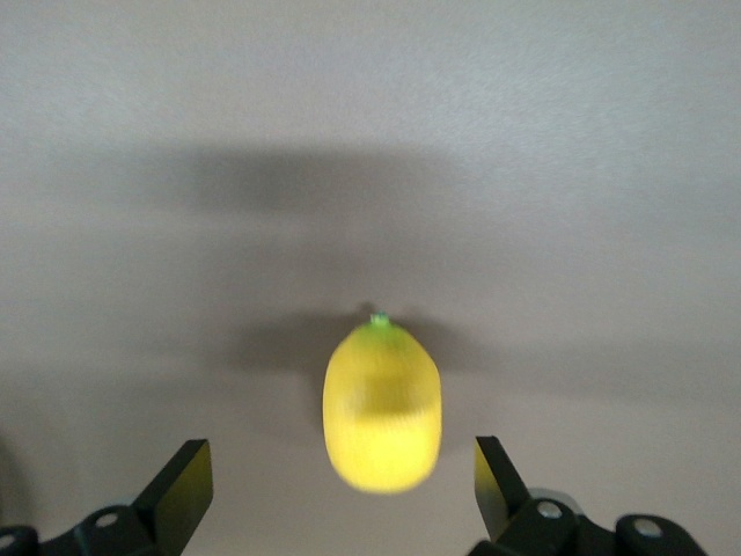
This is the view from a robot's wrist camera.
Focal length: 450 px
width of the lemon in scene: 5.5 centimeters
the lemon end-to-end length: 8.7 centimeters
